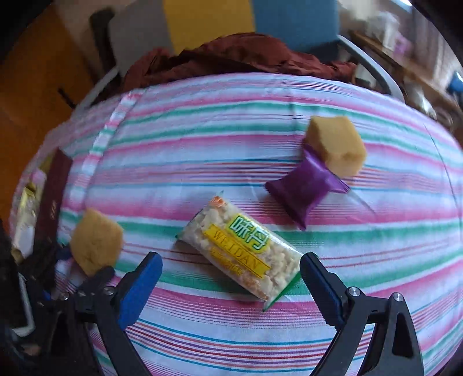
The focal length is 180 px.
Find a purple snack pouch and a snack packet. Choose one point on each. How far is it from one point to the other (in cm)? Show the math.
Purple snack pouch: at (299, 191), depth ≈ 14.1 cm
Snack packet: at (246, 251), depth ≈ 13.4 cm
Offset across the image ≈ 6.5 cm
Depth offset = 14.1 − 13.4 = 0.7 cm
Total distance = √(offset across the image² + depth offset²) = √(6.5² + 0.7²) = 6.5 cm
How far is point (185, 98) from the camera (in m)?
0.257
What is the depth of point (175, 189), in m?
0.189
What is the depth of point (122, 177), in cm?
20.8
